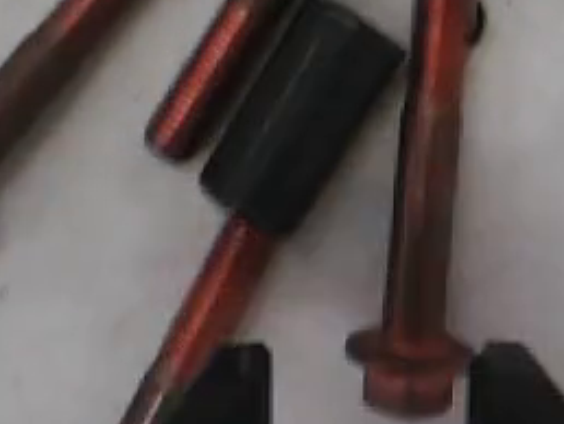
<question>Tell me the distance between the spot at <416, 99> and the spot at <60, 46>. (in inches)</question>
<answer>2.2in</answer>
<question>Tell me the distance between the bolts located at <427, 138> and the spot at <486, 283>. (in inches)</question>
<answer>1.1in</answer>
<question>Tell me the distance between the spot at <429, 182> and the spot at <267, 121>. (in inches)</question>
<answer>1.0in</answer>
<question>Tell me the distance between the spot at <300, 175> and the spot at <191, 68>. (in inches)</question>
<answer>1.0in</answer>
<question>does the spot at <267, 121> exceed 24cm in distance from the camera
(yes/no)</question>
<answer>No</answer>
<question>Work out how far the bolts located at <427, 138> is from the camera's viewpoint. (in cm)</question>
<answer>16.3cm</answer>
